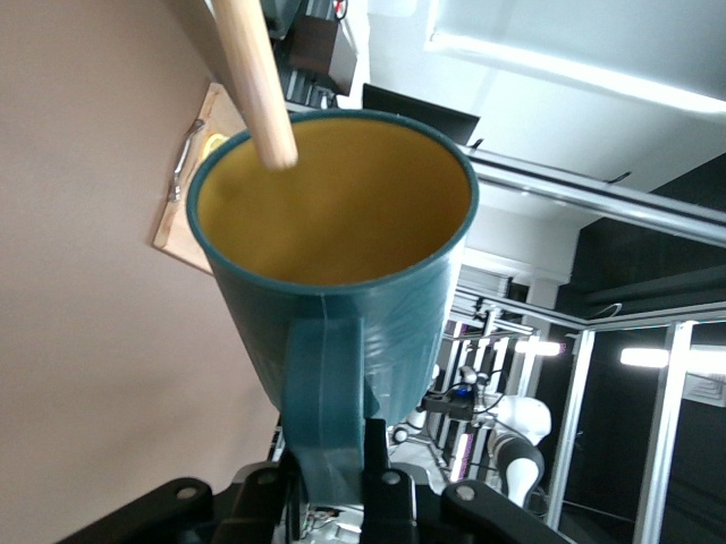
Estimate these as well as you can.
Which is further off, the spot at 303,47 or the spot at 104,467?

the spot at 303,47

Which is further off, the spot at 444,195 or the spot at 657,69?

the spot at 657,69

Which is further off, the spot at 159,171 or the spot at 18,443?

the spot at 159,171

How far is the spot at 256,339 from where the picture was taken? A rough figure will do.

12 cm

